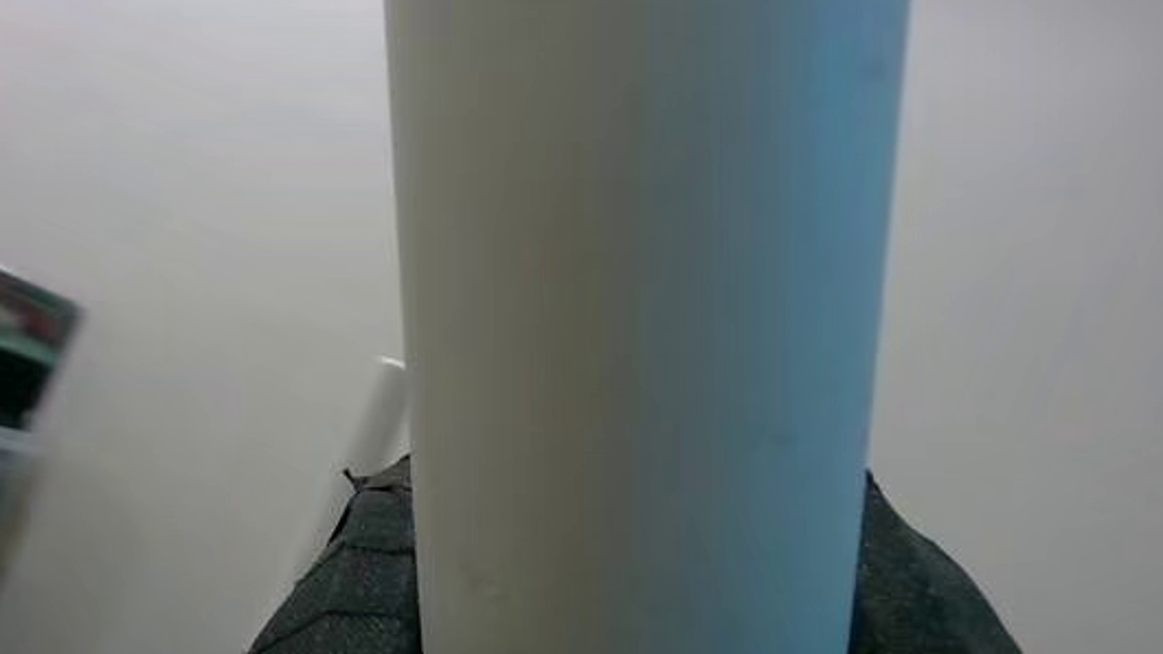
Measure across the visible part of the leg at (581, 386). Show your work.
Physical size ≈ 3.1 cm
Edges: (411, 386), (872, 386)
Apparent size = 872 − 411 = 461 px
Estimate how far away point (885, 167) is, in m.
0.06
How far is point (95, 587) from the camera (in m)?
0.82
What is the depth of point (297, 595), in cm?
7.1
